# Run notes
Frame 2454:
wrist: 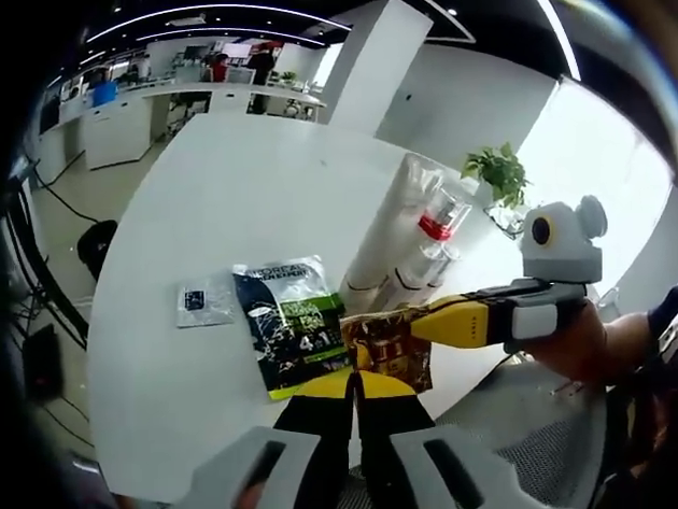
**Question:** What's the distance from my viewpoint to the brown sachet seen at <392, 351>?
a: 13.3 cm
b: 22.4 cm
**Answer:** a: 13.3 cm

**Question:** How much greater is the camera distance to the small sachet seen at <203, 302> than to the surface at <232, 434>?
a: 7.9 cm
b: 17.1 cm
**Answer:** a: 7.9 cm

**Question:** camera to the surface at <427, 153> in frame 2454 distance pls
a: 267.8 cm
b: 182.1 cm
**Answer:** a: 267.8 cm

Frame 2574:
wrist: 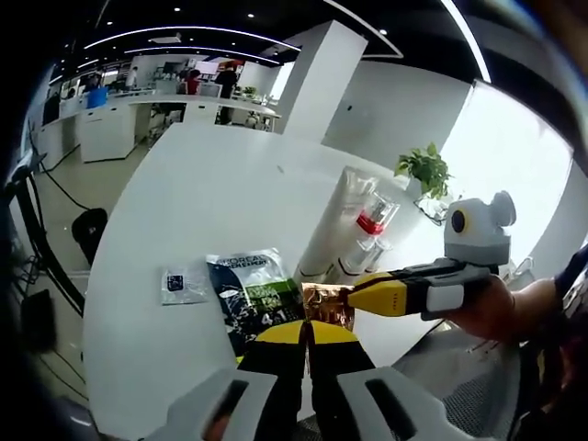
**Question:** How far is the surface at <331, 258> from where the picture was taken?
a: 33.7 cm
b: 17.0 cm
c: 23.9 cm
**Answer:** c: 23.9 cm

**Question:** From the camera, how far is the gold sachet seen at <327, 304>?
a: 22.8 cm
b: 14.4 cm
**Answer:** b: 14.4 cm

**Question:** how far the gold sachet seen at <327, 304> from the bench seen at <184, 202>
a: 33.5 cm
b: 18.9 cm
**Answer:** a: 33.5 cm

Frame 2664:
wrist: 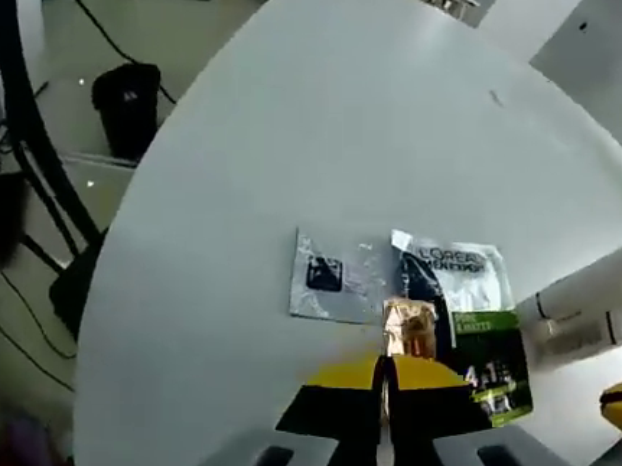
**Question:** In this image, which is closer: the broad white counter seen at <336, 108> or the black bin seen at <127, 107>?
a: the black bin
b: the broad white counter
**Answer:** b: the broad white counter

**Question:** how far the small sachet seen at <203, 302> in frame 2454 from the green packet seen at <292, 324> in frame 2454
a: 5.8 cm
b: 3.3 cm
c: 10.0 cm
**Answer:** c: 10.0 cm

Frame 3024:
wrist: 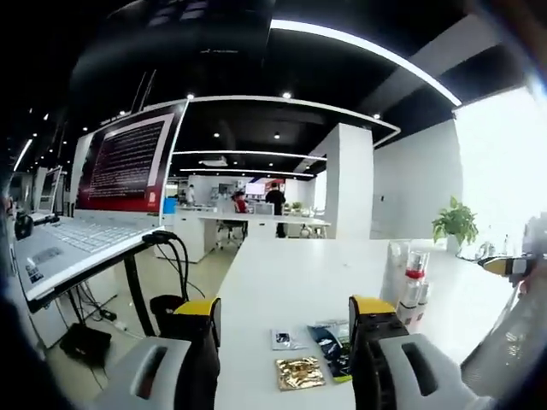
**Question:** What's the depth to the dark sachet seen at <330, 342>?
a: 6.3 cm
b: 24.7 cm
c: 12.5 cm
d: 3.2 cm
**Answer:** b: 24.7 cm

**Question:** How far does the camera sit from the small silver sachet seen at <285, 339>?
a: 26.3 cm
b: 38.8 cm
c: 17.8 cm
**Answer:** a: 26.3 cm

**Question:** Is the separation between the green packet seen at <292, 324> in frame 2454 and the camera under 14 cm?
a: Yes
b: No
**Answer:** b: No

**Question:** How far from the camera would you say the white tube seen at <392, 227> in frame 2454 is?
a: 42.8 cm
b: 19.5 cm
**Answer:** b: 19.5 cm

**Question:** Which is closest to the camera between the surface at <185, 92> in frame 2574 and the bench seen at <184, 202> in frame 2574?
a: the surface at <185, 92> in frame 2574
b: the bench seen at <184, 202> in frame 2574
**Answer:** b: the bench seen at <184, 202> in frame 2574

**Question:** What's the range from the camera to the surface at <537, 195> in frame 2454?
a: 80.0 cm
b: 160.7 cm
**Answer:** b: 160.7 cm

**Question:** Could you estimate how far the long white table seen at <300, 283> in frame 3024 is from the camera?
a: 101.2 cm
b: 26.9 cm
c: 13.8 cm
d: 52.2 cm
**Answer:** d: 52.2 cm

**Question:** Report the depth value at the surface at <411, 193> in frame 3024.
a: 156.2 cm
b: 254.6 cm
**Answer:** b: 254.6 cm

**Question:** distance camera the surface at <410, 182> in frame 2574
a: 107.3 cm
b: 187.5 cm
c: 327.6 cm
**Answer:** a: 107.3 cm

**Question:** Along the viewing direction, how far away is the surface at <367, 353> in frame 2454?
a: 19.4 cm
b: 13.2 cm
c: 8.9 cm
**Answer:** b: 13.2 cm

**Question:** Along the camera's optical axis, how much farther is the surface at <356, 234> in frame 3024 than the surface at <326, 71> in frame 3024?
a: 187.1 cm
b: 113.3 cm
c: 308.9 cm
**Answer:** b: 113.3 cm

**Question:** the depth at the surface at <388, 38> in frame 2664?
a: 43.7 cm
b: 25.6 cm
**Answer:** a: 43.7 cm

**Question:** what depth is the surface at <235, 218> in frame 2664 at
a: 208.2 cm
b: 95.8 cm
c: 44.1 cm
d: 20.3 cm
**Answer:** d: 20.3 cm

